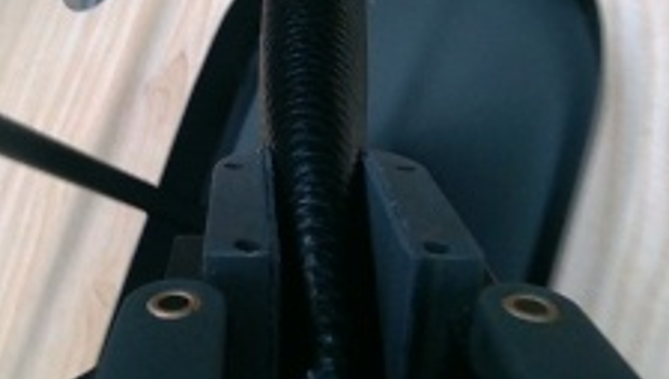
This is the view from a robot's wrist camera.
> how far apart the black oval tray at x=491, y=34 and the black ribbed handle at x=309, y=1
14.4 centimetres
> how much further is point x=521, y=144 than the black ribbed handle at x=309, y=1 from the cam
11.2 centimetres
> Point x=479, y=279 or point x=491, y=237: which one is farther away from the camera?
Point x=491, y=237
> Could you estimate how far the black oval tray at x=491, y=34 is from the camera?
26.1 centimetres
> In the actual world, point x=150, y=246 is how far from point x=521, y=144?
14.9 centimetres
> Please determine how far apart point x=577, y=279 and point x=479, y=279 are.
16.4 centimetres
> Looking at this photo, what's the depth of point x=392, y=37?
27.6 centimetres
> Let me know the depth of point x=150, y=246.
26.2 centimetres
